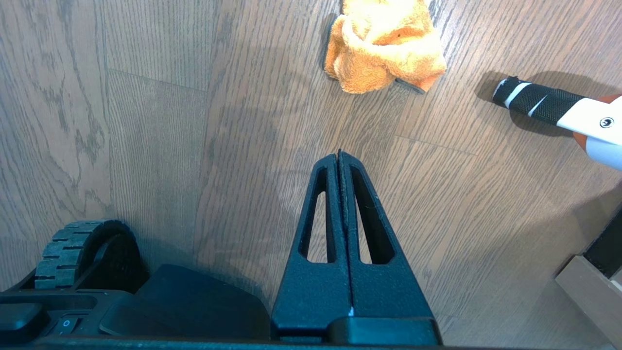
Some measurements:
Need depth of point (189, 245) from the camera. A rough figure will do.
51 centimetres.

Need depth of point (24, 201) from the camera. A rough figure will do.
48 centimetres.

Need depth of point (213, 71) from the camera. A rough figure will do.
39 centimetres.

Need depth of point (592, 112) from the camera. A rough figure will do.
29 centimetres.

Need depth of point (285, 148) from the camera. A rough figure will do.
43 centimetres.

